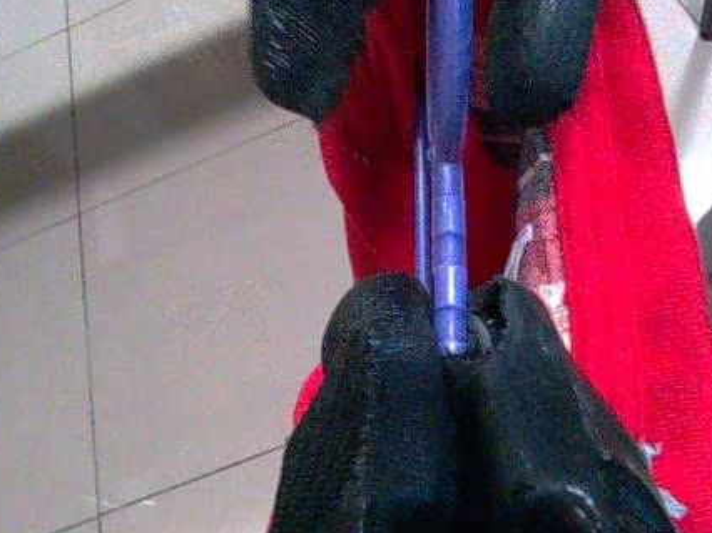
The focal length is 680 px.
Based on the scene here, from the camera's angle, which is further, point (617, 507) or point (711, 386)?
point (711, 386)

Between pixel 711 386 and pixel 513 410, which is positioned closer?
pixel 513 410

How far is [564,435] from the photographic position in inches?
2.49

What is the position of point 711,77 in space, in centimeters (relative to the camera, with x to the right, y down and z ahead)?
(51.3, -27.3, 95.2)

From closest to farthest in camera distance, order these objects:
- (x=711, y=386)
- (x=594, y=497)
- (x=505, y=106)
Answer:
1. (x=594, y=497)
2. (x=505, y=106)
3. (x=711, y=386)

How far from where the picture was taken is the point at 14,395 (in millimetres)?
1076

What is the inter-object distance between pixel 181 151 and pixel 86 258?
0.792 feet

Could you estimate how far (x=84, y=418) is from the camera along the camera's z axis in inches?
40.30

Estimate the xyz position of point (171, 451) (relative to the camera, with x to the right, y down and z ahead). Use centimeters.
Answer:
(-25.8, 25.9, 96.2)

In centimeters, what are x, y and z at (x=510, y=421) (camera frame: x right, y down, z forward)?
(1.5, 1.5, 6.6)

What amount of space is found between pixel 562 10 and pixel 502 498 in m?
0.057

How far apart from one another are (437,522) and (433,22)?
0.067 metres

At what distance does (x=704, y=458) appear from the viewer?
11.1cm

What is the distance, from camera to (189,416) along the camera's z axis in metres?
0.975

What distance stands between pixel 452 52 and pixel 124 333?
104.9 centimetres

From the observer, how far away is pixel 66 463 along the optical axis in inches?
39.44

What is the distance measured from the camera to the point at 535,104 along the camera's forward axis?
0.083 metres

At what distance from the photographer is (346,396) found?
2.66 inches

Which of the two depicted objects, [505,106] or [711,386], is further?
[711,386]

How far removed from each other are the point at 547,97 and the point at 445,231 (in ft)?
0.073

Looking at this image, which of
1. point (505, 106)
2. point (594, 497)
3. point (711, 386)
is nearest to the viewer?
point (594, 497)

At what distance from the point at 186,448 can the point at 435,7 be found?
943mm

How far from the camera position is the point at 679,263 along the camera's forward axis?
0.121m
